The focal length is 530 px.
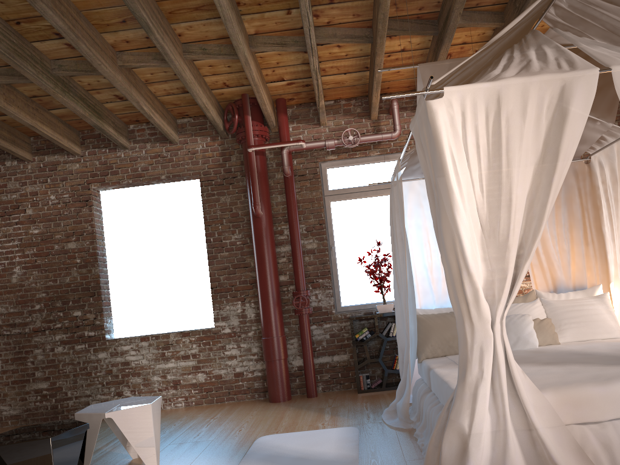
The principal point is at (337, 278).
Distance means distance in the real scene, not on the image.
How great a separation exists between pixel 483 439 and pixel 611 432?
718 mm

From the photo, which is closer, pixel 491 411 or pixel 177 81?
pixel 491 411

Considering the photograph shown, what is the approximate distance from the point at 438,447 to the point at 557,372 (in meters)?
0.93

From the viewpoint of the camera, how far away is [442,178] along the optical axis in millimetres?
2679

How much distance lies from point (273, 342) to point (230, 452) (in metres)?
1.89

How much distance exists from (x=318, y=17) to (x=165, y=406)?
446 cm

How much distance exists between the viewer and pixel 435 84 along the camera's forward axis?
275 centimetres

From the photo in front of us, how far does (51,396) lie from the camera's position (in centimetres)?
626

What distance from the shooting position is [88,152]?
249 inches

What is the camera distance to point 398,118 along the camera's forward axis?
5.84 meters

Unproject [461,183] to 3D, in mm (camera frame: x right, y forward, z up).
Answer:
(620, 2656, 472)

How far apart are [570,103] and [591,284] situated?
8.82 ft

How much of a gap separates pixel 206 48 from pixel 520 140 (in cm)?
323

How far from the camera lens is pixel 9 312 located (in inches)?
248

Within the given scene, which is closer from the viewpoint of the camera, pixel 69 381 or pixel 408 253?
pixel 408 253

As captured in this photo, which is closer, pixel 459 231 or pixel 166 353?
pixel 459 231

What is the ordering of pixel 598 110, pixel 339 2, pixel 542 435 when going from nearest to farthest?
pixel 542 435 → pixel 598 110 → pixel 339 2

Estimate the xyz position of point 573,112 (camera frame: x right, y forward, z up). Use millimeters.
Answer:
(1167, 2645, 824)

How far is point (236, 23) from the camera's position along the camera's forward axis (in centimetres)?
409

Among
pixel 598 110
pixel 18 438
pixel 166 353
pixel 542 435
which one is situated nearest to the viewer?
pixel 542 435

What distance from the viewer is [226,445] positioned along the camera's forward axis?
4.31 metres

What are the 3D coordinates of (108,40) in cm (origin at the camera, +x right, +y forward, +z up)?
(-193, 451, 201)

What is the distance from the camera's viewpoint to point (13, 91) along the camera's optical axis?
5.09 m
